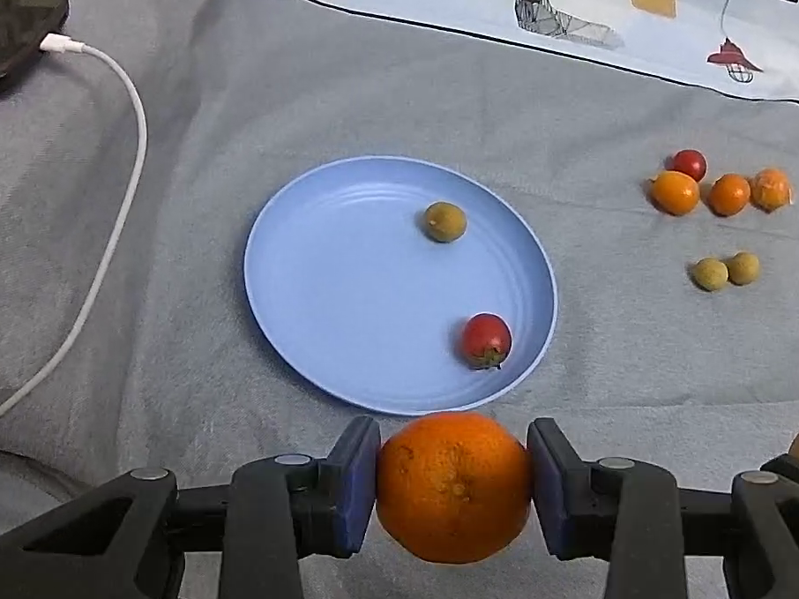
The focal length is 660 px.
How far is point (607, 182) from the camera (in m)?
0.522
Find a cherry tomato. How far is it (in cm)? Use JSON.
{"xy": [485, 340], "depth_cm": 37.7}
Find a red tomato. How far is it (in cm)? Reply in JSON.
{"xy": [690, 165], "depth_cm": 53.7}
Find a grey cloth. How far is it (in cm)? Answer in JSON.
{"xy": [653, 354], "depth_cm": 42.7}
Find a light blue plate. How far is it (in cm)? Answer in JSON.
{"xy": [335, 302], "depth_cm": 38.9}
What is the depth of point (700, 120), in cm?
60.5
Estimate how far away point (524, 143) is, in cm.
52.7
